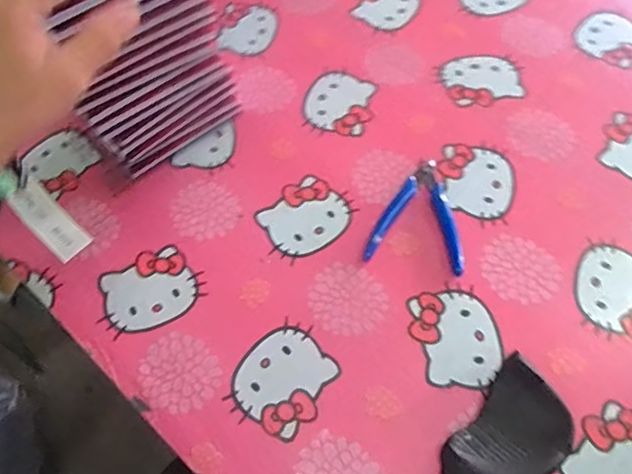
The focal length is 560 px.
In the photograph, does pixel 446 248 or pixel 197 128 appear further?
pixel 197 128

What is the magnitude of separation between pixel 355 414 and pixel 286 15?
18.12 inches

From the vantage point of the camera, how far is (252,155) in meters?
0.555

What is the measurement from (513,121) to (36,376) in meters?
1.223

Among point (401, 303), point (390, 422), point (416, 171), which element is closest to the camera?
point (390, 422)

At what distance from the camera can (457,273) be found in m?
0.481

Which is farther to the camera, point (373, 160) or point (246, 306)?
point (373, 160)

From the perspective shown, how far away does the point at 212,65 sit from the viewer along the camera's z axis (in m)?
0.515

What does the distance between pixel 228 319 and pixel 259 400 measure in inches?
2.91

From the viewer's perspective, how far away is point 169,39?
463 millimetres

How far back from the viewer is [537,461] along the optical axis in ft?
1.281

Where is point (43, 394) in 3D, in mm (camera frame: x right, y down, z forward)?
(-650, 376, 1323)

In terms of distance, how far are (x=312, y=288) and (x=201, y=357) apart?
0.109 meters

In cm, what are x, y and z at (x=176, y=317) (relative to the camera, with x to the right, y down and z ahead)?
(-12.0, 6.9, 47.7)

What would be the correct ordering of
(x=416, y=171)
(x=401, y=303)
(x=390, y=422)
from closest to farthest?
(x=390, y=422), (x=401, y=303), (x=416, y=171)

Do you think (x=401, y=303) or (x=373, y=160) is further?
(x=373, y=160)

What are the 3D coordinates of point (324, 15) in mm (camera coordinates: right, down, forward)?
(10, -260, 651)

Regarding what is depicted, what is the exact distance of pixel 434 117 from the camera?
0.572m

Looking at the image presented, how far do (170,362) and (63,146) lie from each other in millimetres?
263

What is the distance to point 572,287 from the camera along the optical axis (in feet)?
1.555

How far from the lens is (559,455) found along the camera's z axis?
1.282 ft

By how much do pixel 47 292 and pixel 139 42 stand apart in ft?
0.764

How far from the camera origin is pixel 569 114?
0.566m
